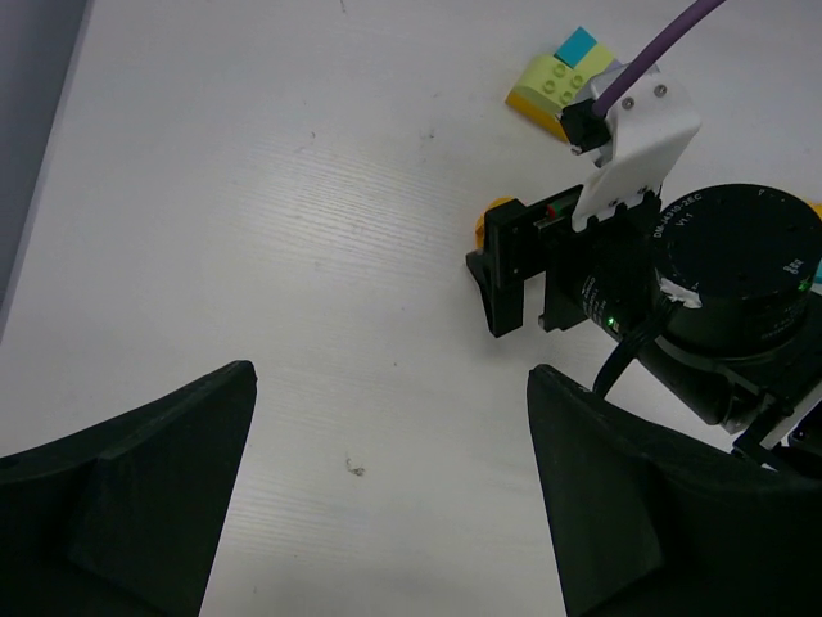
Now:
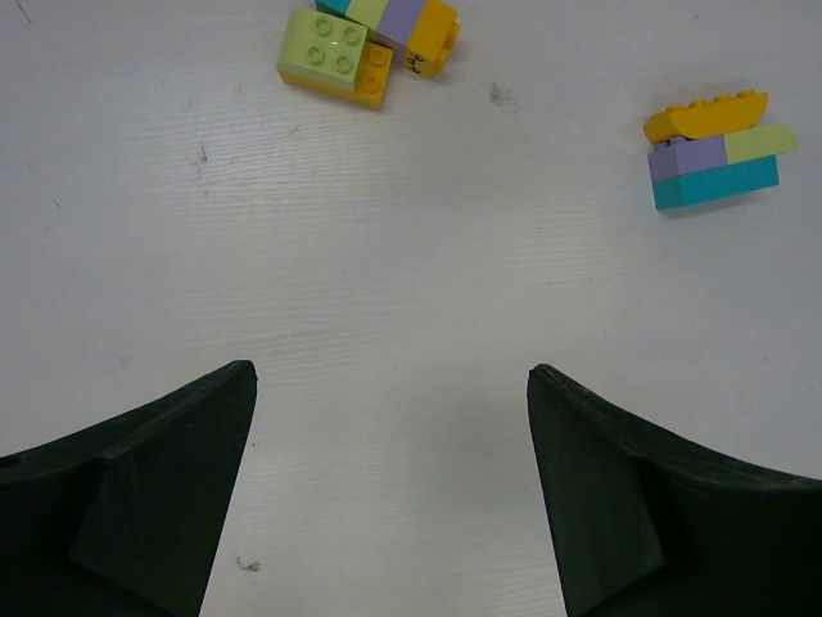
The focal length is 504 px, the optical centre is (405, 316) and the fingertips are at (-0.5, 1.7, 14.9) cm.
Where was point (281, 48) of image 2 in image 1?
[520, 78]
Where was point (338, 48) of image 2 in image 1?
[566, 86]
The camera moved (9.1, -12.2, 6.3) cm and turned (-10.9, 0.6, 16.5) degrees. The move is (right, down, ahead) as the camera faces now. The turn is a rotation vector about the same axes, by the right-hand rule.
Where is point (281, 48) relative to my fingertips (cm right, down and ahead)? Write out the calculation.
Same point in image 1: (520, 78)
Lens distortion: small
With the camera's turn undone = (520, 78) rotated by (10.9, -0.6, -16.5) degrees = (433, -77)
Parallax in x = 433 - 281 = 152 px
Pixels from centre = 433 - 405 = 28 px
Depth = (focal length × move right - pixels from centre × move ahead) / parallax = (504 × 9.1 - 28 × 6.3) / 152 = (4586.4 - 176.4) / 152 = 4410 / 152 = 29.0 cm
Right of the camera ≈ -7.2 cm
Down from the camera ≈ -15.6 cm
From the fingertips = (right, down, depth) - fingertips = (-7.2, -15.6, 29.0) - (-0.5, 1.7, 14.9) = (-6.7, -17.3, 14.1) cm
If I closed now, would that point be between the fingertips? no
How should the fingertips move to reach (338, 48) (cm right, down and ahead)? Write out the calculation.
Same point in image 1: (566, 86)
Lens distortion: small
With the camera's turn undone = (566, 86) rotated by (10.9, -0.6, -16.5) degrees = (485, -83)
Parallax in x = 485 - 338 = 147 px
Pixels from centre = 485 - 405 = 80 px
Depth = (focal length × move right - pixels from centre × move ahead) / parallax = (504 × 9.1 - 80 × 6.3) / 147 = (4586.4 - 504) / 147 = 4082.4 / 147 = 27.8 cm
Right of the camera = (x - centre x) × depth / focal length = (338 - 405) × 27.8 / 504 = -3.7 cm
Down from the camera = (y - centre y) × depth / focal length = (48 - 316) × 27.8 / 504 = -14.8 cm
From the fingertips = (right, down, depth) - fingertips = (-3.7, -14.8, 27.8) - (-0.5, 1.7, 14.9) = (-3.2, -16.5, 12.9) cm
If I closed now, would that point be between the fingertips? no
